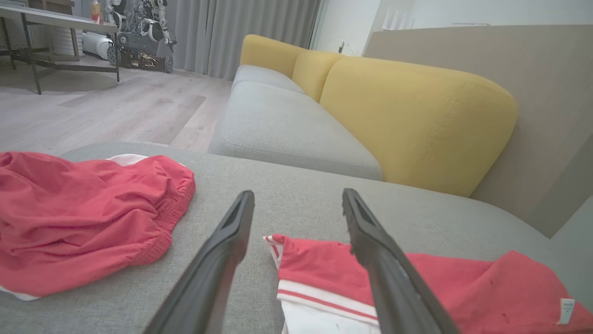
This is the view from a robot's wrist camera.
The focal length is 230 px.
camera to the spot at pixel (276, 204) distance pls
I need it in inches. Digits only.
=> 13.4
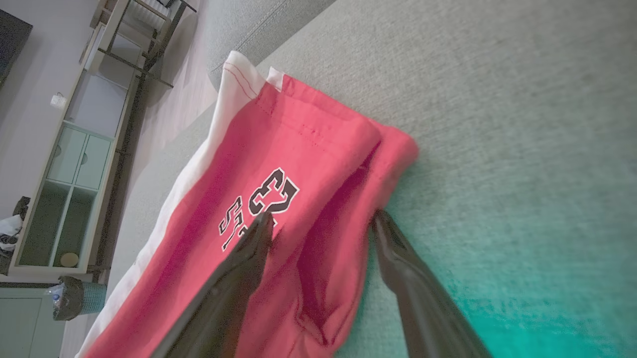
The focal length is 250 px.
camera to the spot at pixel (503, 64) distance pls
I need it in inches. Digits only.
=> 3.4
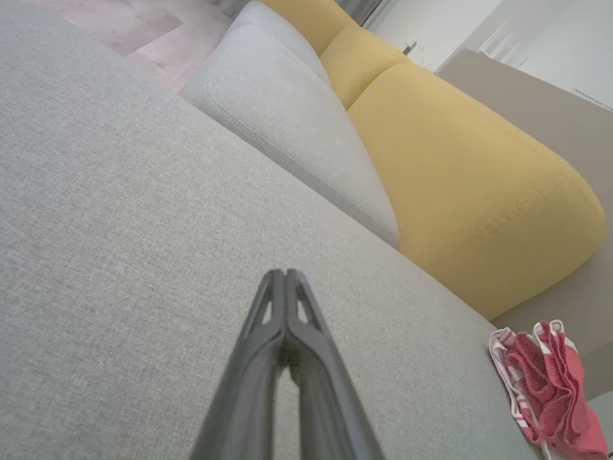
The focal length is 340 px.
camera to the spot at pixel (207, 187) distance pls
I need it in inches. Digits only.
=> 11.7
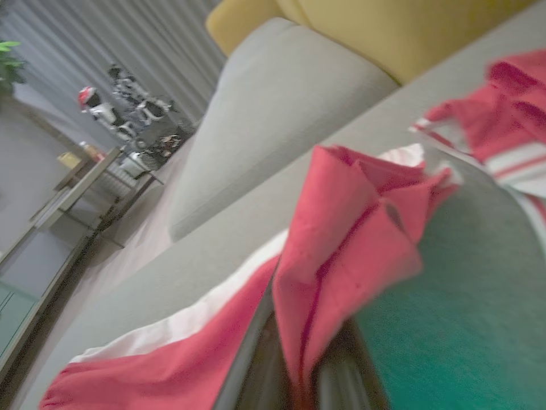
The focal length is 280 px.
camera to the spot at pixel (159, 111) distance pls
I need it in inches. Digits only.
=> 128.2
